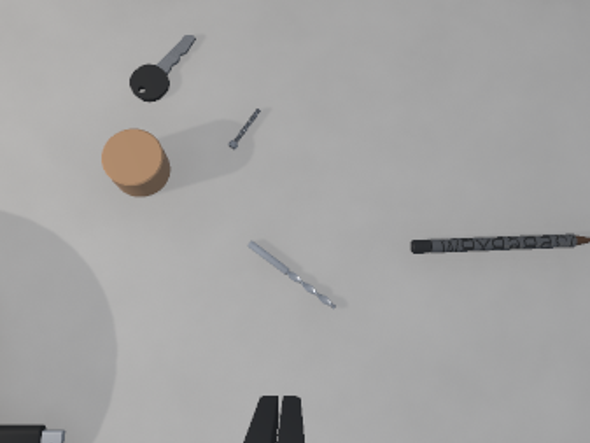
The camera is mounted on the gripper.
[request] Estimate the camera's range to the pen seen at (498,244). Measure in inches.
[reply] Approximately 12.5 inches
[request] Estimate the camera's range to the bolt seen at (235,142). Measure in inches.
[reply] Approximately 13.0 inches
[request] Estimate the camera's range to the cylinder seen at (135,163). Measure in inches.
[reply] Approximately 12.0 inches
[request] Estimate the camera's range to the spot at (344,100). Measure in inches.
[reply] Approximately 13.5 inches
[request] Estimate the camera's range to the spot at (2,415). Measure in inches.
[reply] Approximately 11.7 inches
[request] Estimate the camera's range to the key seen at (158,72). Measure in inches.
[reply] Approximately 13.4 inches
